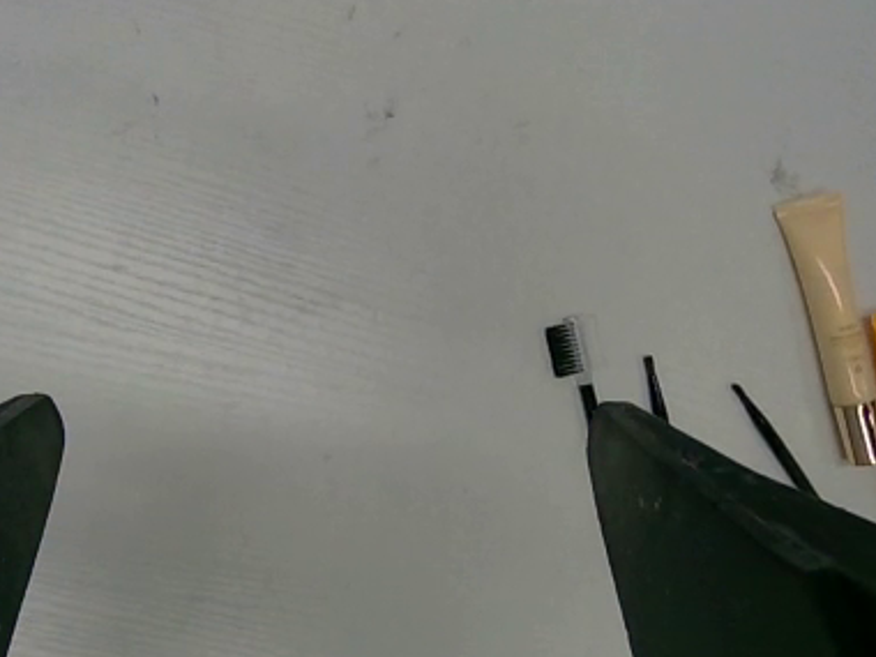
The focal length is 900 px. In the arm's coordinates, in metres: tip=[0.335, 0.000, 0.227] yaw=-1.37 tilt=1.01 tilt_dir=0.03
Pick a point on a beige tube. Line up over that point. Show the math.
Beige tube: at (810, 220)
Spot straight below the gripper: (206, 411)
Gap right in the picture ≈ 0.273 m
Gap up in the picture ≈ 0.088 m
Picture right, in the arm's axes = (cos(yaw), sin(yaw)) = (cos(-1.37), sin(-1.37)) = (0.199, -0.980)
Picture up, in the arm's axes = (-sin(yaw), cos(yaw)) = (0.980, 0.199)
Move = gap right × picture right + gap up × picture up = 0.273 × (0.199, -0.980) + 0.088 × (0.980, 0.199) = (0.141, -0.250) m
Goal = tip + move = (0.335, 0.000) + (0.141, -0.250) = (0.476, -0.250) m
Length of the move = √(0.141² + (-0.250)²) = 0.287 m
Lined up already (within 0.02 m)? 0.287 ≥ 0.02, so no
